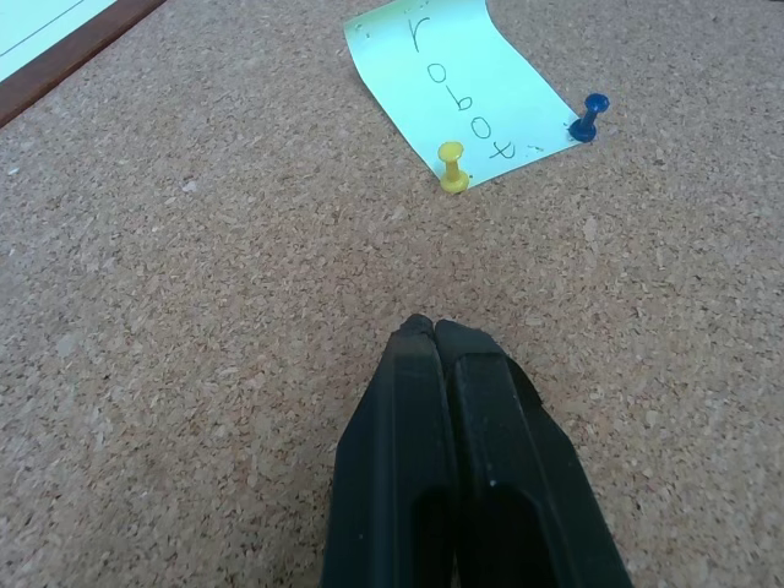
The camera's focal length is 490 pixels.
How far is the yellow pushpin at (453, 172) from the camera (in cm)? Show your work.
Actual size ≈ 1.4 cm
Edges: (452, 141), (455, 192)
Size in pixels = sqrt((455 - 452)^2 + (192 - 141)^2) = 51 px
Depth = focal length * actual size / size in pixels = 490 * 1.4 / 51 = 13.5 cm
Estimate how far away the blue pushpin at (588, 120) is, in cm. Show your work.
Actual size ≈ 1.4 cm
Edges: (578, 139), (603, 95)
Size in pixels = sqrt((603 - 578)^2 + (139 - 95)^2) = 51 px
Depth = focal length * actual size / size in pixels = 490 * 1.4 / 51 = 13.5 cm
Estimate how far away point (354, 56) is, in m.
0.165
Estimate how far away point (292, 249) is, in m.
0.124
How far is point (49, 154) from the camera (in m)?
0.150
